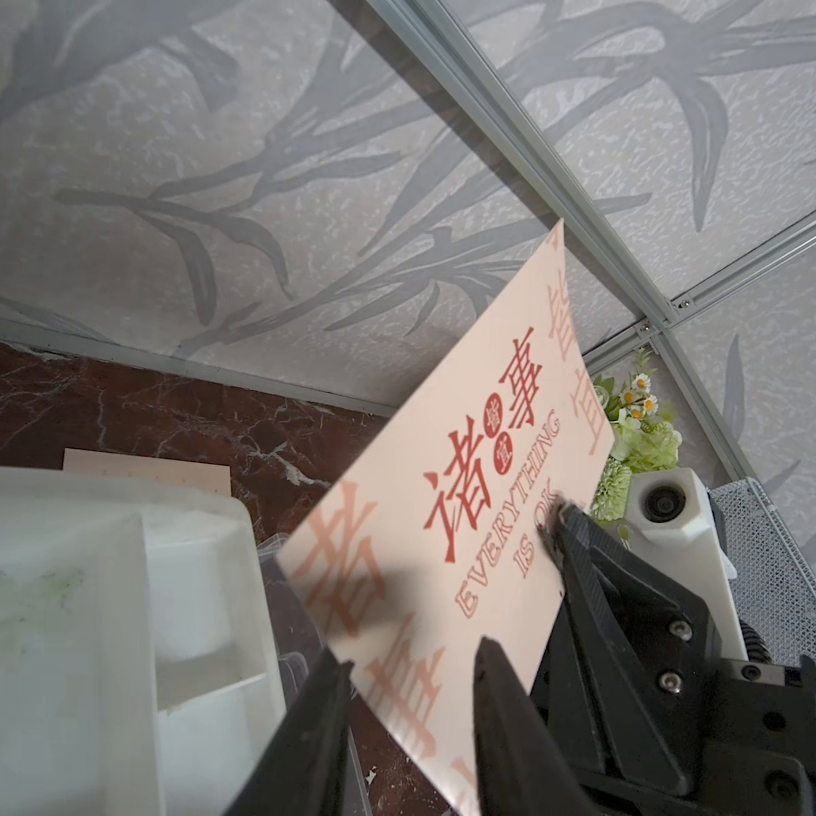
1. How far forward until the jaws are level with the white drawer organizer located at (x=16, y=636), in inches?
1.8
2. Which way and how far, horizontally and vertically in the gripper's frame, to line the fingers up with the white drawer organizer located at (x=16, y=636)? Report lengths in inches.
left: 5.4, down: 1.9
